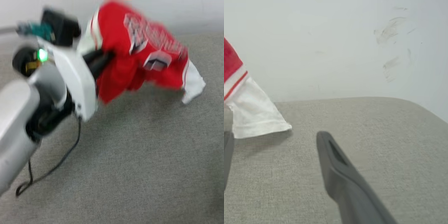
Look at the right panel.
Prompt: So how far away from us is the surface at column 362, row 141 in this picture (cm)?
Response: 32.8 cm

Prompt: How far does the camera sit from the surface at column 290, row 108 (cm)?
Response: 41.5 cm

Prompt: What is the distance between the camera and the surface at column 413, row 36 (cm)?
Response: 66.0 cm

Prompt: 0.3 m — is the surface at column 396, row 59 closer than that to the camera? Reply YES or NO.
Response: NO

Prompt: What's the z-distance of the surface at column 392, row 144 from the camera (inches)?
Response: 13.2 in

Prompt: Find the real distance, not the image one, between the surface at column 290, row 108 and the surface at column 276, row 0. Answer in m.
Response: 0.291 m

